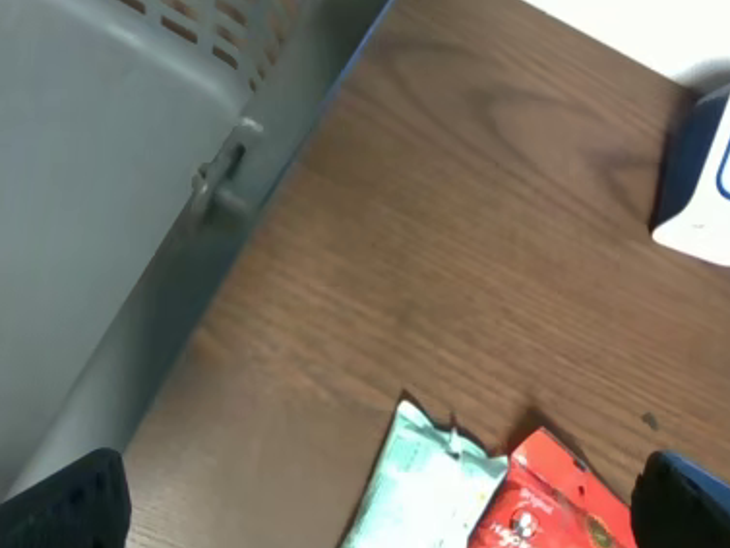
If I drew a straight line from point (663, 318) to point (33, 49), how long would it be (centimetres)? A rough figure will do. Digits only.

48

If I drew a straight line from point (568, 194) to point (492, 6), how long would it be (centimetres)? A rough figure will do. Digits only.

16

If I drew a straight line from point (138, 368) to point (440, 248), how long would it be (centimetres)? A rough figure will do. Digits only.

33

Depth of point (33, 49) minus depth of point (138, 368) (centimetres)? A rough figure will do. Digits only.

25

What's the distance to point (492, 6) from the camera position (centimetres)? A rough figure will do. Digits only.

50

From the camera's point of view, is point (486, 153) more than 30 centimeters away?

yes

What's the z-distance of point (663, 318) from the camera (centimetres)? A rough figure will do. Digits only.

48

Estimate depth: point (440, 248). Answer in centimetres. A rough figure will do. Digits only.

45

